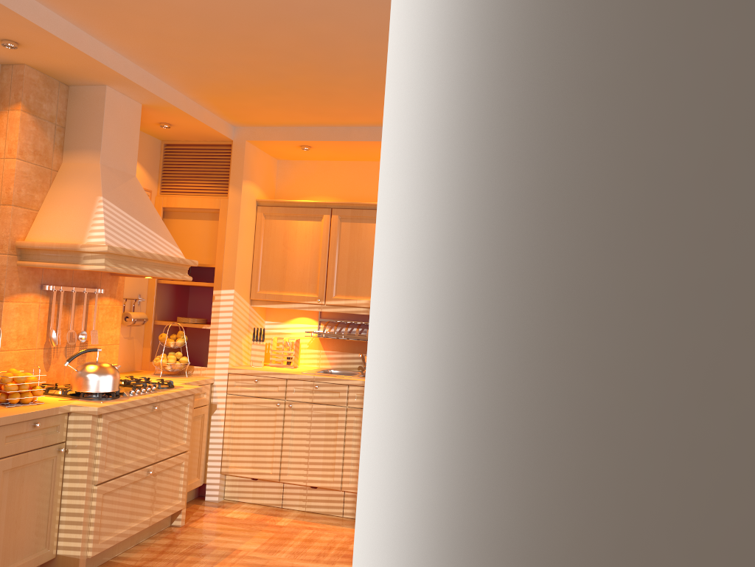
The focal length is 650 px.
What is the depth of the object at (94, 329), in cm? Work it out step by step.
Edges: (95, 293), (95, 344)
Actual size ≈ 31.5 cm
Size in pixels = 344 - 293 = 51 px
Distance from the camera = focal length · actual size / size in pixels = 650 · 31.5 / 51 = 401.5 cm
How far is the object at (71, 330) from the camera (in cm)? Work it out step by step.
Edges: (72, 290), (71, 345)
Actual size ≈ 32.1 cm
Size in pixels = √((72 - 71)² + (345 - 290)²) = 55 px
Distance from the camera = focal length · actual size / size in pixels = 650 · 32.1 / 55 = 379.4 cm
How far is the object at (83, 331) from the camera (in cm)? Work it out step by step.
Edges: (87, 292), (80, 342)
Actual size ≈ 30.4 cm
Size in pixels = √((87 - 80)² + (342 - 292)²) = 50 px
Distance from the camera = focal length · actual size / size in pixels = 650 · 30.4 / 50 = 395.2 cm
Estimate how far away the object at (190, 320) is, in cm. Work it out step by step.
Edges: (176, 319), (207, 321)
Actual size ≈ 23.0 cm
Size in pixels = √((207 - 176)² + (321 - 319)²) = 31 px
Distance from the camera = focal length · actual size / size in pixels = 650 · 23.0 / 31 = 482.3 cm
